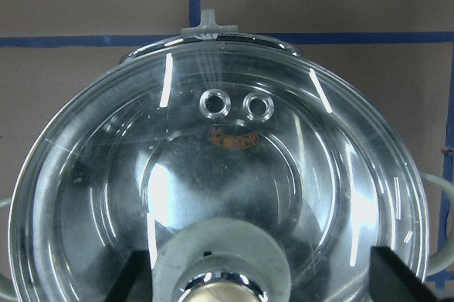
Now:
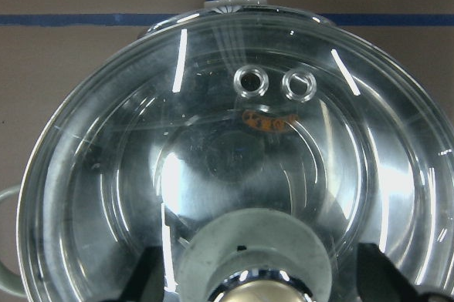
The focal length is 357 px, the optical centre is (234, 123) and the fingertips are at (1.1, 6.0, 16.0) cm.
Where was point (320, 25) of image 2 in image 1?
[280, 51]
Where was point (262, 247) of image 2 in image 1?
[226, 253]
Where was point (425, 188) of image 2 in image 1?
[384, 199]
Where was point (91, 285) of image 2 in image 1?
[78, 289]
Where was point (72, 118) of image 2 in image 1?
[58, 136]
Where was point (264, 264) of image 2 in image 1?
[222, 268]
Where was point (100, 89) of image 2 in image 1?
[83, 110]
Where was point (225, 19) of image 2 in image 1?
[193, 47]
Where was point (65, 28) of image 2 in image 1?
[58, 50]
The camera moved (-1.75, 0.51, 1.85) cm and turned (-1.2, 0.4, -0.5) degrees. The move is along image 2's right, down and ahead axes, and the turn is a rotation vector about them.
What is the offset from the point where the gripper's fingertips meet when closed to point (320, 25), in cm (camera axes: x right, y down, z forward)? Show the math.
In image 1: (280, 51)
Lens distortion: small
With the camera's turn undone = (280, 51) rotated by (1.2, -0.4, 0.5) degrees = (278, 44)
Disparity in x = 278 − 320 = -42 px
Pixels from centre = 278 − 234 = 44 px
Depth = (focal length × move right − pixels from centre × move ahead) ÷ disparity = (357 × (-1.75) − 44 × 1.85) ÷ (-42) = (-624.75 − 81.4) ÷ (-42) = -706.15 ÷ (-42) = 16.8 cm
Right of the camera = (x − centre x) × depth ÷ focal length = (320 − 234) × 16.8 ÷ 357 = 4.0 cm
Down from the camera = (y − centre y) × depth ÷ focal length = (25 − 123) × 16.8 ÷ 357 = -4.6 cm
From the fingertips = (right, down, depth) − fingertips = (4.0, -4.6, 16.8) − (1.1, 6.0, 16.0) = (2.9, -10.6, 0.8) cm
Between the fingers? no
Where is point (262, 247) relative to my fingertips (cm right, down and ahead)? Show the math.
In image 1: (226, 253)
Lens distortion: small
With the camera's turn undone = (226, 253) rotated by (1.2, -0.4, 0.5) degrees = (222, 245)
Disparity in x = 222 − 262 = -40 px
Pixels from centre = 222 − 234 = -12 px
Depth = (focal length × move right − pixels from centre × move ahead) ÷ disparity = (357 × (-1.75) − (-12) × 1.85) ÷ (-40) = (-624.75 − (-22.2)) ÷ (-40) = -602.55 ÷ (-40) = 15.1 cm
Right of the camera = (x − centre x) × depth ÷ focal length = (262 − 234) × 15.1 ÷ 357 = 1.2 cm
Down from the camera = (y − centre y) × depth ÷ focal length = (247 − 123) × 15.1 ÷ 357 = 5.2 cm
From the fingertips = (right, down, depth) − fingertips = (1.2, 5.2, 15.1) − (1.1, 6.0, 16.0) = (0.1, -0.8, -0.9) cm
Between the fingers? yes
